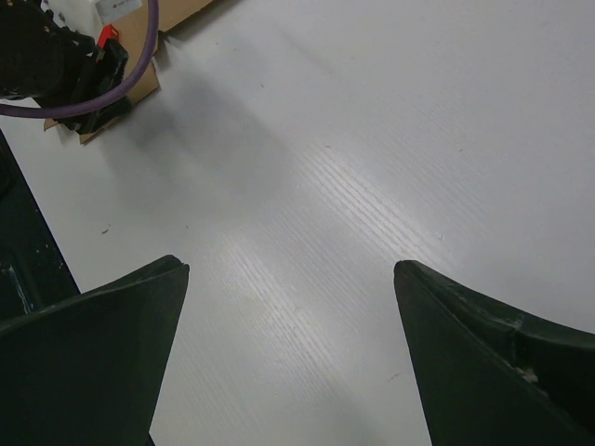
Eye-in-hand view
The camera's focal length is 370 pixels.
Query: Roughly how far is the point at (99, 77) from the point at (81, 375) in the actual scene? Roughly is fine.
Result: About 32 centimetres, straight-line.
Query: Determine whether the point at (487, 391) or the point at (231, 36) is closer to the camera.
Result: The point at (487, 391).
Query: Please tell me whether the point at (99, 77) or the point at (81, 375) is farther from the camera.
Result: The point at (99, 77) is further away.
